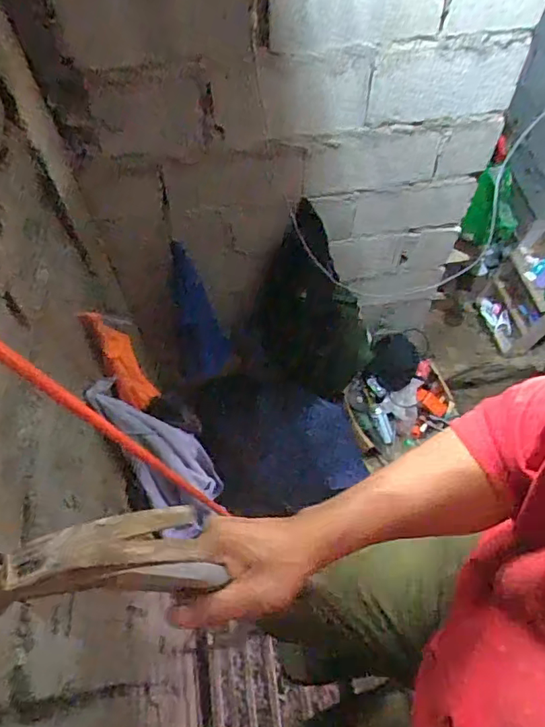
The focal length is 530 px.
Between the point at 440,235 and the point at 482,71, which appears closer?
the point at 482,71

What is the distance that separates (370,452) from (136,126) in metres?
1.487

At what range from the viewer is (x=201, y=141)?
1.249 m

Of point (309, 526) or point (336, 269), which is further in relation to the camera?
point (336, 269)

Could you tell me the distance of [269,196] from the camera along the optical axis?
1431 mm

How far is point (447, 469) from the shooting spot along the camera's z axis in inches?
17.45

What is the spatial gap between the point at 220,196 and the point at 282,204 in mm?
182

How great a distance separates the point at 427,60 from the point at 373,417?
1.293m

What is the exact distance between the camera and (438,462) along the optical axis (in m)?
0.452

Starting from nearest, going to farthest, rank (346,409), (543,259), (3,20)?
(3,20)
(346,409)
(543,259)

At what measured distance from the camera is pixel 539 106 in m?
1.469

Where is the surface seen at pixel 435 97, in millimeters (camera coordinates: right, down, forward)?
(392, -638, 1267)

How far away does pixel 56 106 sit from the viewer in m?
1.055

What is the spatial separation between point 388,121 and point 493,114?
0.282 meters

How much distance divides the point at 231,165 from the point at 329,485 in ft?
4.629

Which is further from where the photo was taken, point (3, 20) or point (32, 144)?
point (32, 144)

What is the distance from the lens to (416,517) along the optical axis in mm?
428

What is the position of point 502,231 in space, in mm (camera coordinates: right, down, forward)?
(996, -568, 2277)

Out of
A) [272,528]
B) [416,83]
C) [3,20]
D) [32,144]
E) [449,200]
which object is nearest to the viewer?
[272,528]

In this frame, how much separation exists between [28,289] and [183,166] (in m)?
0.500

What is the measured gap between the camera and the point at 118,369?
1.464 meters

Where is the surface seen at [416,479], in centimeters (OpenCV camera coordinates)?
(12.1, 9.8, 44.4)

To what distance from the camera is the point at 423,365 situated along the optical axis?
83.94 inches
